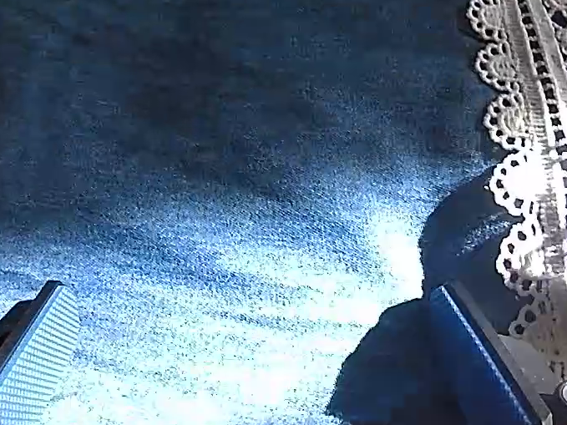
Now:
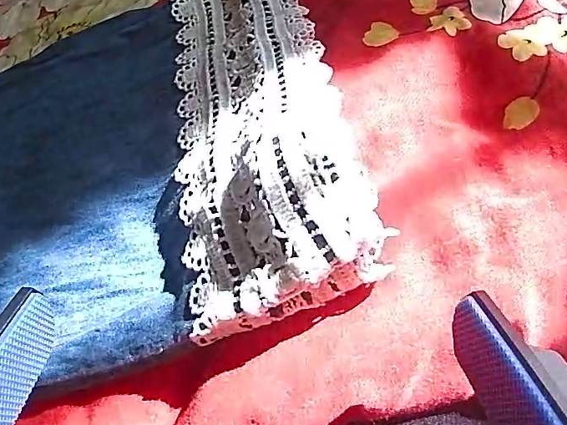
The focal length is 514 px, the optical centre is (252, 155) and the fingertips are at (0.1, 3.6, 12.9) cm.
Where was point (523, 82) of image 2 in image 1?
out of view
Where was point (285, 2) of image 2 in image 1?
out of view
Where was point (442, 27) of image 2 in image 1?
out of view
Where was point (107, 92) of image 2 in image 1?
out of view
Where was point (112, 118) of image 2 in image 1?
[350, 26]
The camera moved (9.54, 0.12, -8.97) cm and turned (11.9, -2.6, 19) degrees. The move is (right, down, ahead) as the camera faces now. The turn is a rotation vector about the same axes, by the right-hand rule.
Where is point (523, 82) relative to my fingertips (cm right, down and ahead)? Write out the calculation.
Same point in image 1: out of view, so can't triangulate
Estimated depth ≈ 18.4 cm
Right of the camera ≈ 10.9 cm
Down from the camera ≈ -2.9 cm
Offset = (right, down, depth) − fingertips = (10.9, -2.9, 18.4) − (0.1, 3.6, 12.9) = (10.8, -6.5, 5.5) cm
Would the fingertips close on that exact spot? no
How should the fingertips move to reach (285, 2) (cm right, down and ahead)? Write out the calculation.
Same point in image 1: out of view, so can't triangulate
Estimated depth ≈ 24.2 cm
Right of the camera ≈ 1.6 cm
Down from the camera ≈ -7.4 cm
Offset = (right, down, depth) − fingertips = (1.6, -7.4, 24.2) − (0.1, 3.6, 12.9) = (1.5, -11.0, 11.3) cm
Would the fingertips close on that exact spot? no
